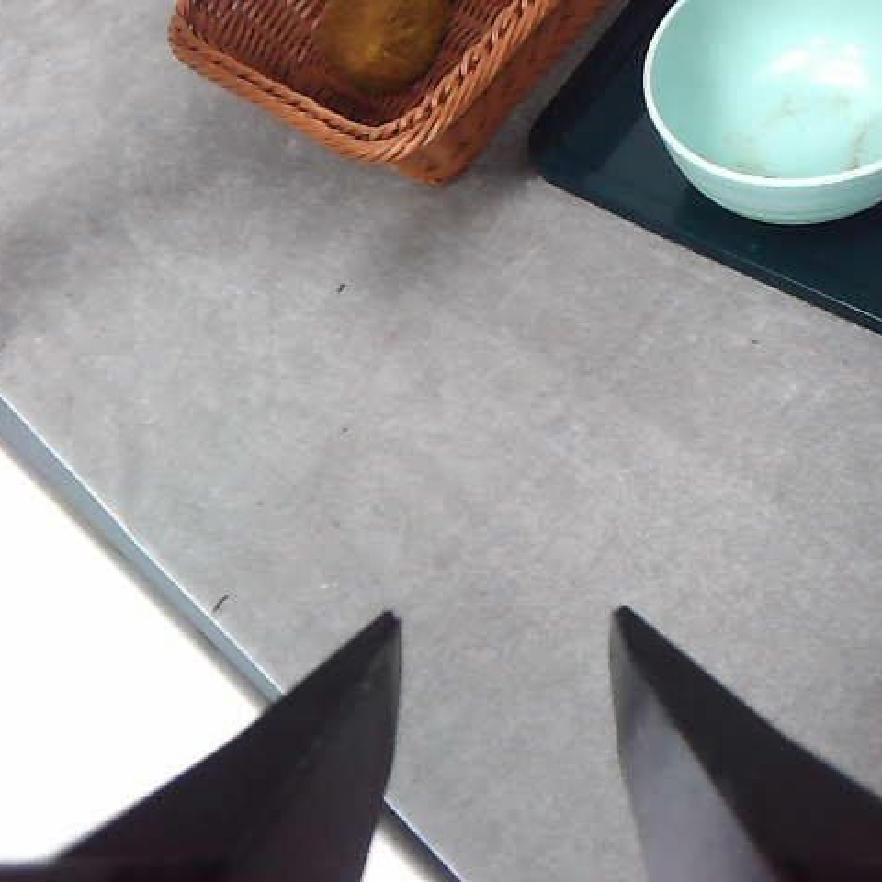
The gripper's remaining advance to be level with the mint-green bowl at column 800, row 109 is 11.0 inches.
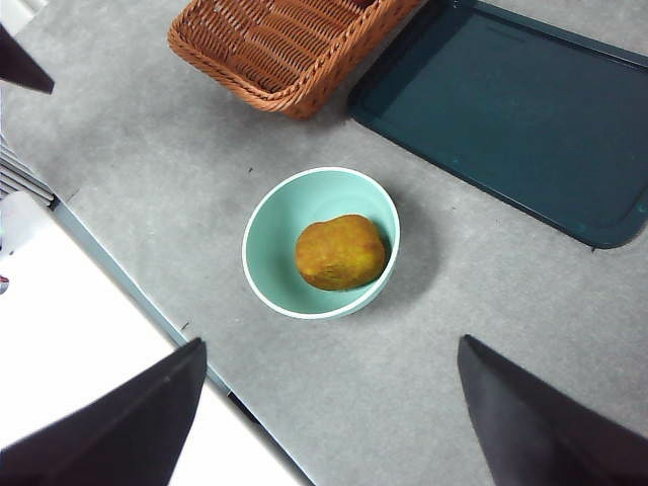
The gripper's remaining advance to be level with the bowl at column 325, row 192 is 10.1 inches.
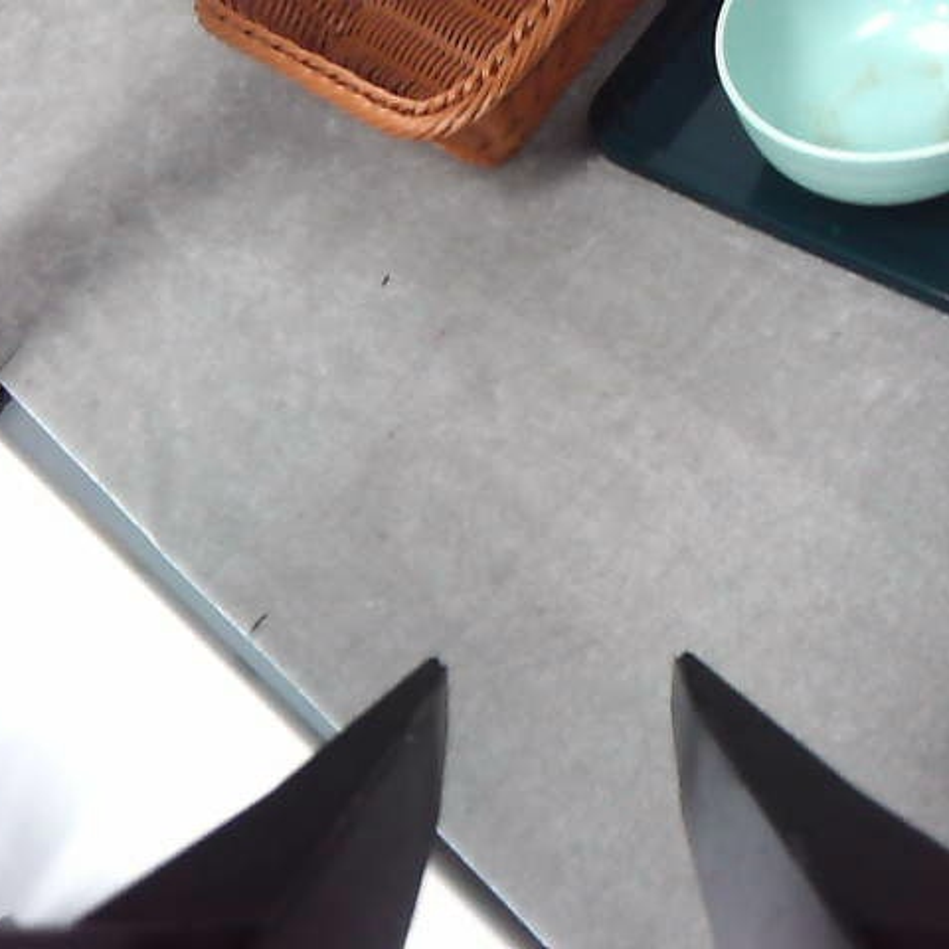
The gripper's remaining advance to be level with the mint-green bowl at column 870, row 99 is 10.8 inches.
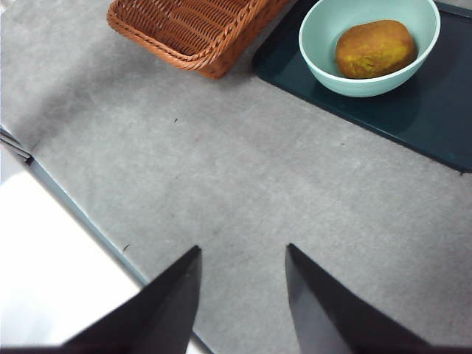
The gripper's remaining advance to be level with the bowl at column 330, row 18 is 10.8 inches.
